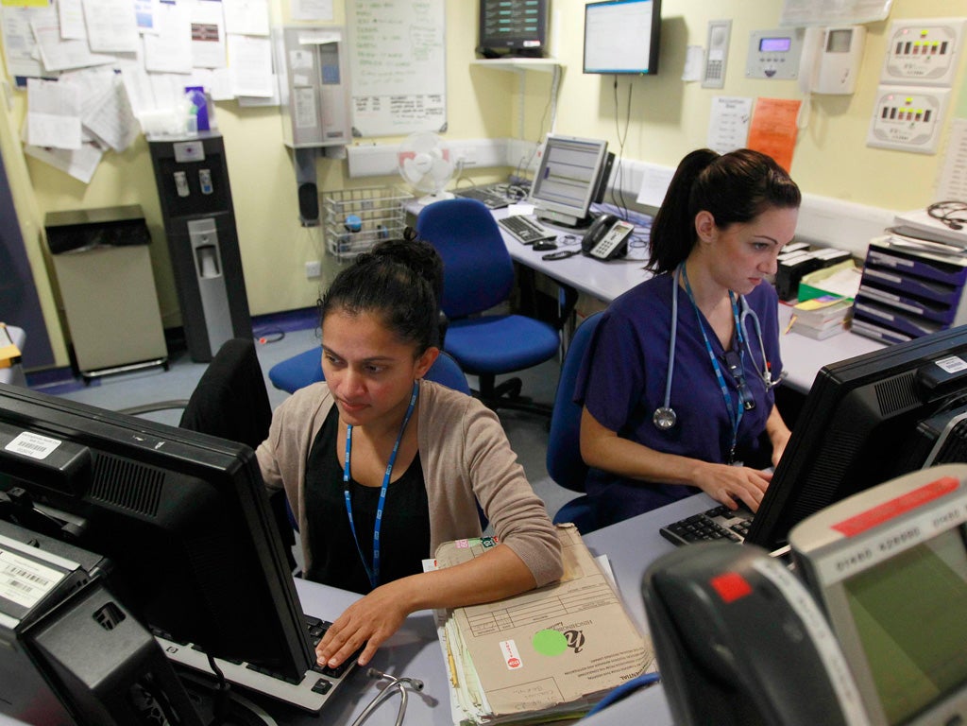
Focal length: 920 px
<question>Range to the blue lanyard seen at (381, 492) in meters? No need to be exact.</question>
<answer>1.7 m.</answer>
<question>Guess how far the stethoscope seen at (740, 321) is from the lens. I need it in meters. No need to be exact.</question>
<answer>2.0 m.</answer>
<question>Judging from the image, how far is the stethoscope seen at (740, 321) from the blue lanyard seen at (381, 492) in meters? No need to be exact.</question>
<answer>0.9 m.</answer>
